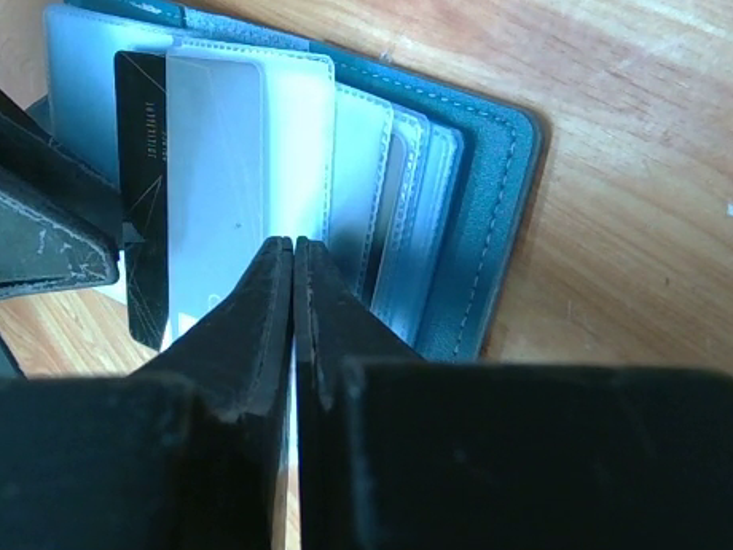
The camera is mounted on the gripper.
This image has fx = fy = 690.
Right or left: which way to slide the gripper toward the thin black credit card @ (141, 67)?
left
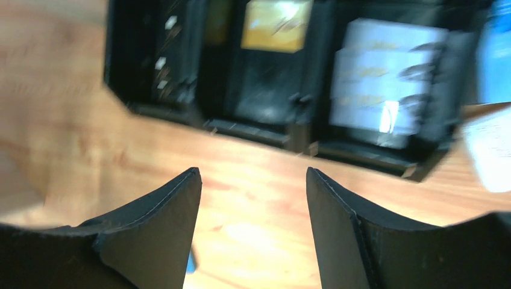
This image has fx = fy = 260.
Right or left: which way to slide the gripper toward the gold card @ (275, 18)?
right
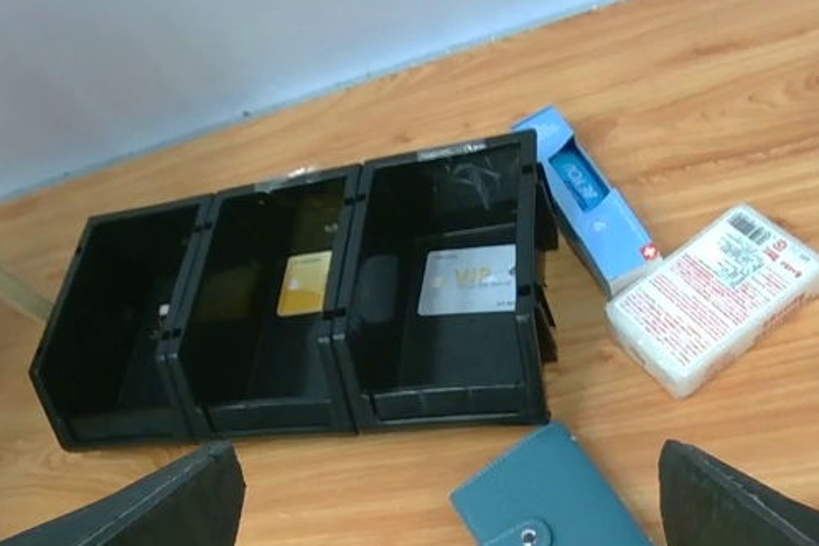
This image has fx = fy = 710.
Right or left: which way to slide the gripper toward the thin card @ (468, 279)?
right
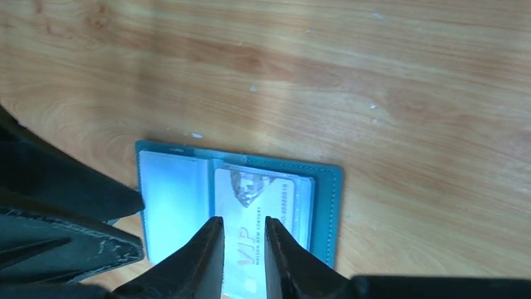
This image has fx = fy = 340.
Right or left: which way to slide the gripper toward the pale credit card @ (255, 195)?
right
